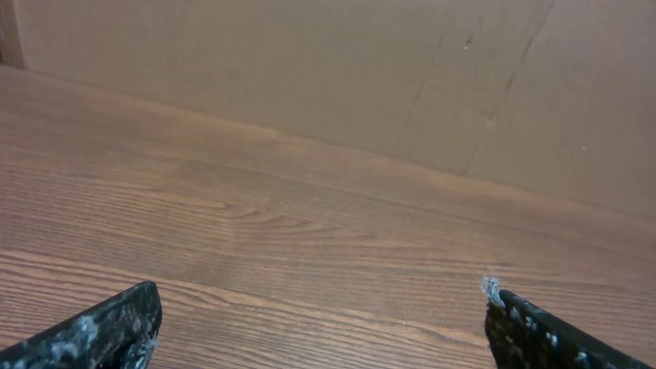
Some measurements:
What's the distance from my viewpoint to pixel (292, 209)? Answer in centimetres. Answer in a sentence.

It's about 41.6 centimetres away.

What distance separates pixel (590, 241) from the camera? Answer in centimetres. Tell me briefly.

Roughly 53.6 centimetres from the viewpoint.

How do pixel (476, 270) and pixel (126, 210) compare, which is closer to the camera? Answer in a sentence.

Pixel (126, 210) is nearer the lens.

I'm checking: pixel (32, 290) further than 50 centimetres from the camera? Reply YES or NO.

NO

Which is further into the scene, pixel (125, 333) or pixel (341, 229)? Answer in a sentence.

Pixel (341, 229) is more distant.

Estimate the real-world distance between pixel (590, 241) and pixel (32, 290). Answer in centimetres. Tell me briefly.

Estimated: 71.0 centimetres.

